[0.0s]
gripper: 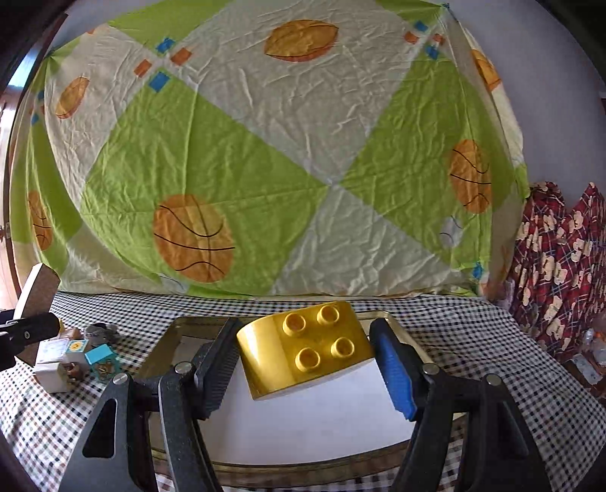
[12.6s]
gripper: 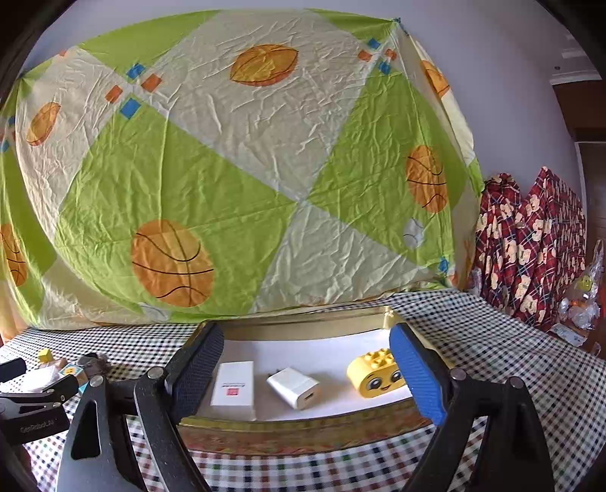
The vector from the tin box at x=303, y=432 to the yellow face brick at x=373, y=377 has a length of 0.090 m.
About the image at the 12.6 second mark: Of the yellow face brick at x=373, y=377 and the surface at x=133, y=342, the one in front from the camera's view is the yellow face brick at x=373, y=377.
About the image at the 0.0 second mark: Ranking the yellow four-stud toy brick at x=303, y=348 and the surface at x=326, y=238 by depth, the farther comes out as the surface at x=326, y=238.
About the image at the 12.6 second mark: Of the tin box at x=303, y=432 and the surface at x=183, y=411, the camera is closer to the surface at x=183, y=411.
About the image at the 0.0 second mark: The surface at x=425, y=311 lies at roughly 0.372 m from the camera.
